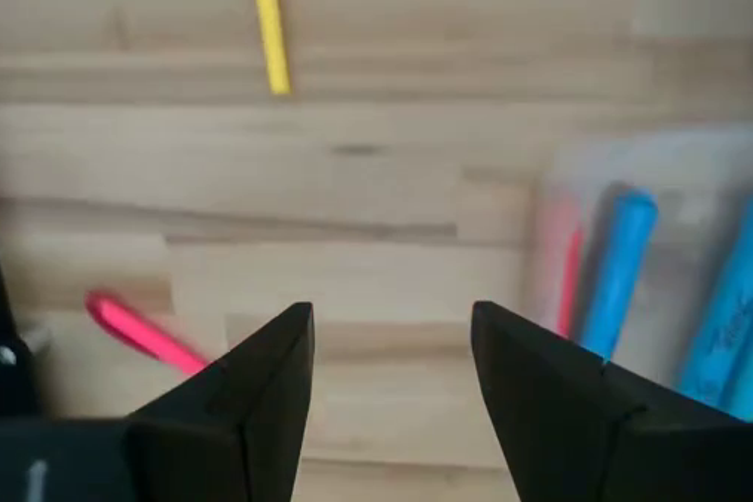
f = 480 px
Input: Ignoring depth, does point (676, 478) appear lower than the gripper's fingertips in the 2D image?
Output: yes
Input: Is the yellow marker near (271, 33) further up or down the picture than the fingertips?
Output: up
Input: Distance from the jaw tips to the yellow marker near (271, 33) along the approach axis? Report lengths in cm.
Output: 13.2 cm
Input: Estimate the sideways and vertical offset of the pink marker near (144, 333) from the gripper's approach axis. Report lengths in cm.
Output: left: 12.6 cm and down: 8.2 cm
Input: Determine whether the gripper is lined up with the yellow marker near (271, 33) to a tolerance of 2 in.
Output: no
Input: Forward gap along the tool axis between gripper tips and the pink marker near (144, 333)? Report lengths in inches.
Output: 5.3 in
